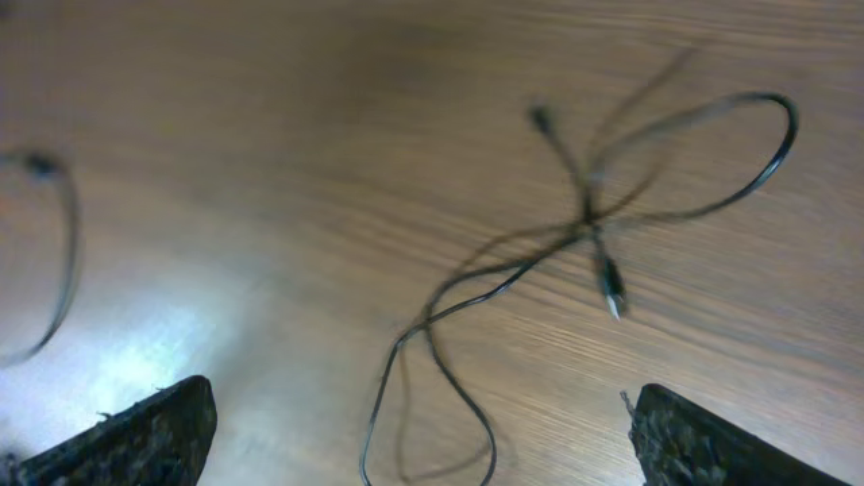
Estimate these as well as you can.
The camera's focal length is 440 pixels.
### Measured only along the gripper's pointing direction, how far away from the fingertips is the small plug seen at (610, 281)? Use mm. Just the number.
165

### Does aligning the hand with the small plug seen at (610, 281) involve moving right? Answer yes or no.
Yes

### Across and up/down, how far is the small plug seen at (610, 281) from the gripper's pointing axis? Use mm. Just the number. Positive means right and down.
(112, 63)

